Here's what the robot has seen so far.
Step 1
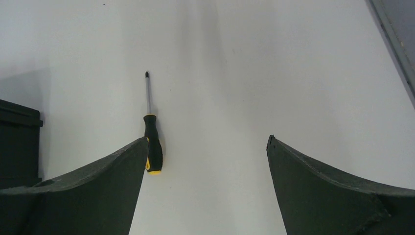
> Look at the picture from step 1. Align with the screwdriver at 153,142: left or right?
left
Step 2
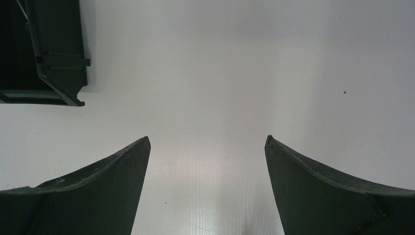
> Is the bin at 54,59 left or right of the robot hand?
left
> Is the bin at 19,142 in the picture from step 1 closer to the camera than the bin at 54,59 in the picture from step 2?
no
